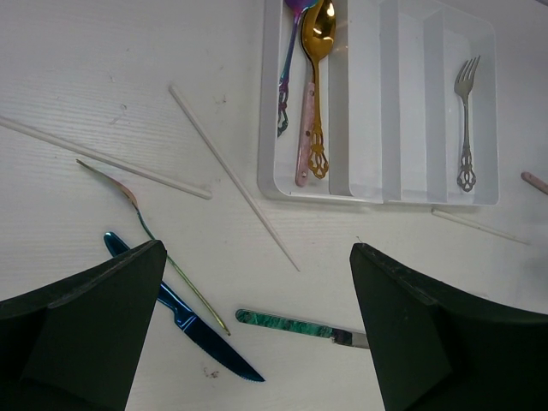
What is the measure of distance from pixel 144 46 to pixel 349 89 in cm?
23.2

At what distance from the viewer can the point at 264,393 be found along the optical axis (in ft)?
1.14

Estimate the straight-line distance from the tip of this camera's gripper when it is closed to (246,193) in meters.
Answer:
0.20

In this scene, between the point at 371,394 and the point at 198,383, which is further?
the point at 371,394

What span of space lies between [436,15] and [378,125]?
0.609 ft

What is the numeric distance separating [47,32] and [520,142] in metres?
0.66

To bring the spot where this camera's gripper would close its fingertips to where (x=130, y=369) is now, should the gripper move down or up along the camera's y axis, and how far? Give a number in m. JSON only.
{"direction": "down", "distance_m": 0.038}

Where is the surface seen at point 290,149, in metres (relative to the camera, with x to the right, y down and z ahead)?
(0.022, -0.067, 0.367)

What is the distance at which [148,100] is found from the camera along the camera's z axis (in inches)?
12.23

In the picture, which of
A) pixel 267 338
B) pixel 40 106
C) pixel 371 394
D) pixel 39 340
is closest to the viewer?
pixel 39 340

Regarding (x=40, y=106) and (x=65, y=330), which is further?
(x=40, y=106)

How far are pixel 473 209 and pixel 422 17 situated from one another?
0.28 m

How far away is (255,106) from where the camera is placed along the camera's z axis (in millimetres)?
354

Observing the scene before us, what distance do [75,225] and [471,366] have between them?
301mm

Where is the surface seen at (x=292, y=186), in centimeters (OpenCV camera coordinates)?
(2.4, -2.7, 36.8)

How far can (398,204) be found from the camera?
0.43 meters

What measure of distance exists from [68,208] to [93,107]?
0.09 m

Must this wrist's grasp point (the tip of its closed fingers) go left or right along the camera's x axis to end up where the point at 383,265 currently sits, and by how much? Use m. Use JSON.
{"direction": "right", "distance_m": 0.043}

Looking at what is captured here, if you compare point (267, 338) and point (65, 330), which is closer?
point (65, 330)

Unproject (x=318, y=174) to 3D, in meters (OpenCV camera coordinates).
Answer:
(0.050, -0.039, 0.357)

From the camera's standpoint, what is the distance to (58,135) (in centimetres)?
28.0

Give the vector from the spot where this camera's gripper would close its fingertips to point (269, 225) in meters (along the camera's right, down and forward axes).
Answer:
(0.004, -0.001, 0.206)

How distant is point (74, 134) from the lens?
285 millimetres

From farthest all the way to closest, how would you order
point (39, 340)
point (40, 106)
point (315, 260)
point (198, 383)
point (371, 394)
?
point (371, 394), point (315, 260), point (198, 383), point (40, 106), point (39, 340)

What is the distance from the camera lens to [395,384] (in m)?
0.10

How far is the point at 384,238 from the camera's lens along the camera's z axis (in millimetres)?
422

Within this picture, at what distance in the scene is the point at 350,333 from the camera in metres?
0.39
